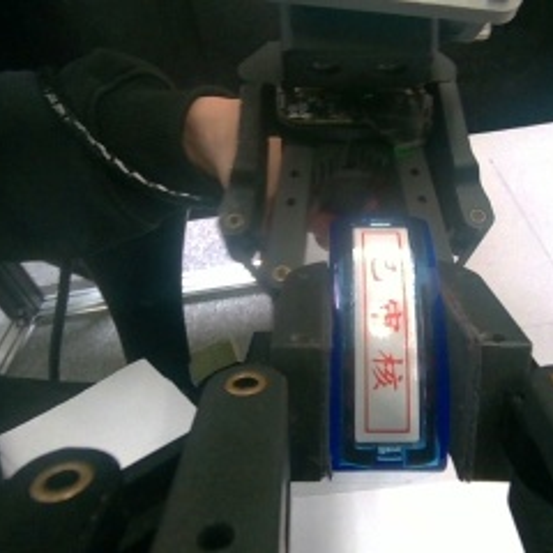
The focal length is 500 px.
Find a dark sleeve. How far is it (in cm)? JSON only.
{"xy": [54, 171], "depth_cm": 26.8}
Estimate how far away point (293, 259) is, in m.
0.144
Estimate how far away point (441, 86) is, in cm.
16.4
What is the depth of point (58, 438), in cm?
30.8
